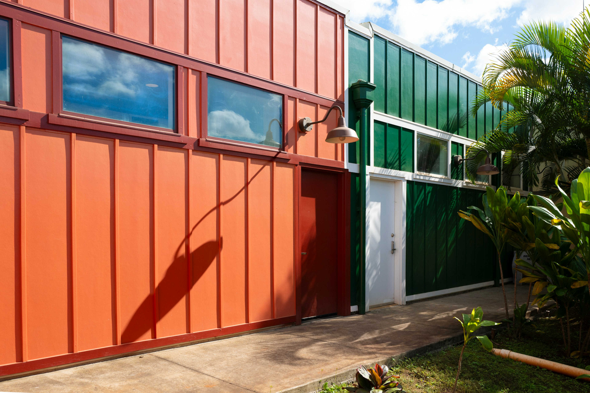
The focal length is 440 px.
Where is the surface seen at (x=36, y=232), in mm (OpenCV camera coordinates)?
(-2476, 351, 4215)

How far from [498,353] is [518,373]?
1.90 ft

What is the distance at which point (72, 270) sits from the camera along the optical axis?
174 inches

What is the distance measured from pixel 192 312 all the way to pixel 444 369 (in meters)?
2.99

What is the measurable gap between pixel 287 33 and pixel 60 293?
4.65 meters

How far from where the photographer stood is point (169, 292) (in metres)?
5.16

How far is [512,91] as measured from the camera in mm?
9469

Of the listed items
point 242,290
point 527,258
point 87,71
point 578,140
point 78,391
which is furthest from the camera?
point 527,258

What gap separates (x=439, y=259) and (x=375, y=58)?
4504mm

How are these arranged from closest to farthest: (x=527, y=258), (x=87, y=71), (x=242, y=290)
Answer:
(x=87, y=71) → (x=242, y=290) → (x=527, y=258)

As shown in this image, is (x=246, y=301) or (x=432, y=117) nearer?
(x=246, y=301)

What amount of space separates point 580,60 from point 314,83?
4.08 metres

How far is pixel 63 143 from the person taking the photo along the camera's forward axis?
4.43 m

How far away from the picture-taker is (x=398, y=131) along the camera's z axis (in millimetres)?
8672

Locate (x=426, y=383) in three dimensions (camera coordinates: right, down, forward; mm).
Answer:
(1345, 1911, 4488)

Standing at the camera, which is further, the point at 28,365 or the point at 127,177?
the point at 127,177

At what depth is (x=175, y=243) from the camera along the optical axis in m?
5.26

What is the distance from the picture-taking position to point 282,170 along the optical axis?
650 cm

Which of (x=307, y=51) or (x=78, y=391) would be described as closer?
(x=78, y=391)

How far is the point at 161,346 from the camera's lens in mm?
5062

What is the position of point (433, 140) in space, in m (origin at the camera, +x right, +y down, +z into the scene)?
(3.05, -1.24, 9.71)

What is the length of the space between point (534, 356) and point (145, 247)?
489cm

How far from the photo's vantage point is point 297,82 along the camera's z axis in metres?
6.79
